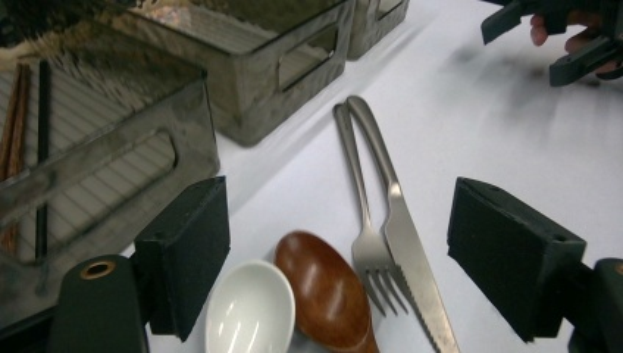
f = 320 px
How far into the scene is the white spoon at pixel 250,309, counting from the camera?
~0.166 m

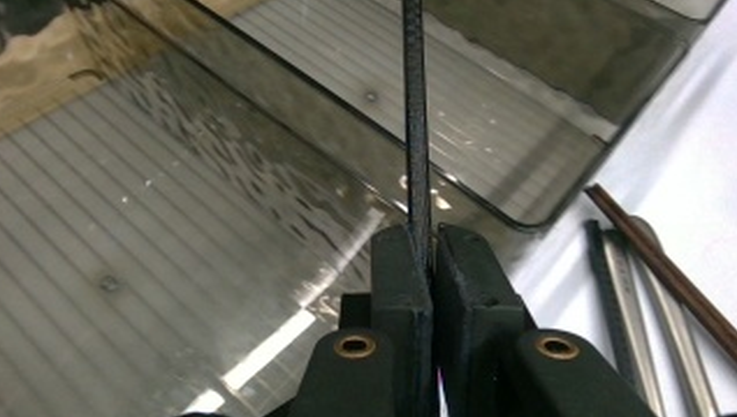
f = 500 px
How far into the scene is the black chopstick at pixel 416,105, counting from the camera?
~0.140 m

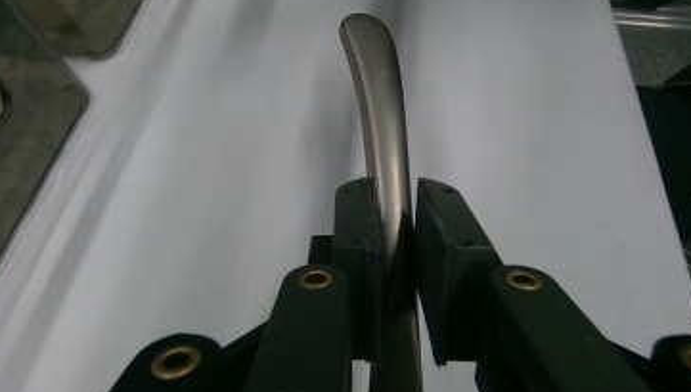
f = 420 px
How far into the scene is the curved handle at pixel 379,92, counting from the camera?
~0.119 m

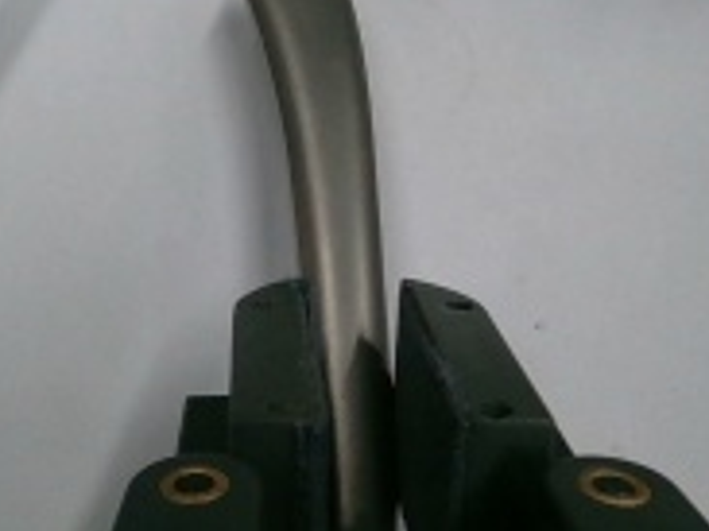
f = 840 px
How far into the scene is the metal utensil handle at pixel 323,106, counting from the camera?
~0.127 m

